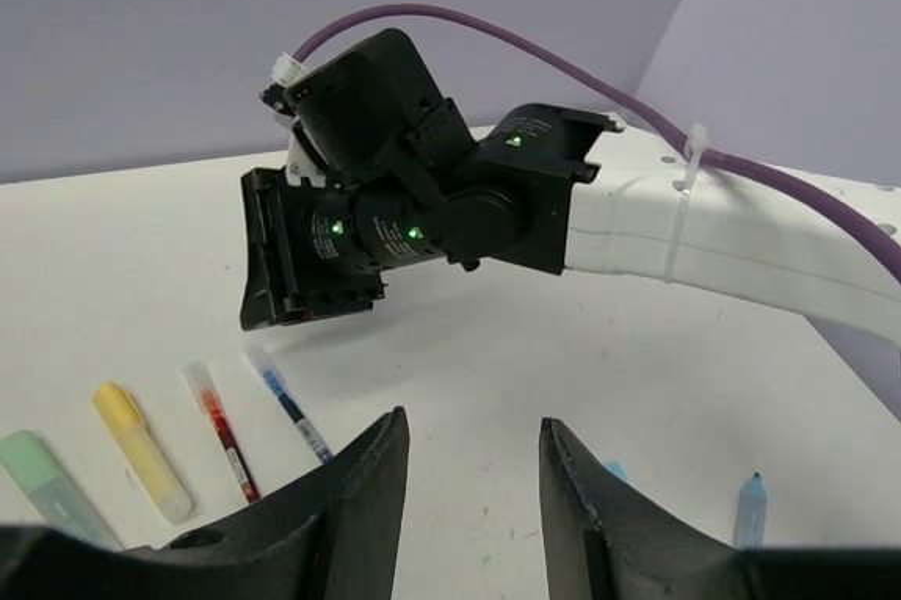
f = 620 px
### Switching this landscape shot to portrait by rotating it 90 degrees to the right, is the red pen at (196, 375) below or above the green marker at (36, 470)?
below

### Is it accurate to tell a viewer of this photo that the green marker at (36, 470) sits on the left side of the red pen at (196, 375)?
yes

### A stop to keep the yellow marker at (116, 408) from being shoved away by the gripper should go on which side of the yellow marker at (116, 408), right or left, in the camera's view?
left

